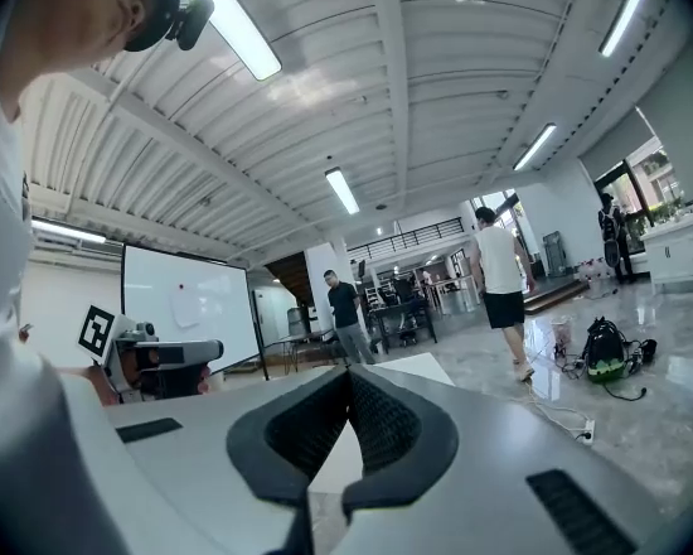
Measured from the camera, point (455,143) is 2.20 m away.
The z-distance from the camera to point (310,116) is 1.50 m.
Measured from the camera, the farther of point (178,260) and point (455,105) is point (455,105).
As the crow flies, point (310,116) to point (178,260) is 1.75 m.
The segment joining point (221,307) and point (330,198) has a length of 2.50 m.
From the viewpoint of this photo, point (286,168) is 2.16 m away.
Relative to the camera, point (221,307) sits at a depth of 1.49 m.
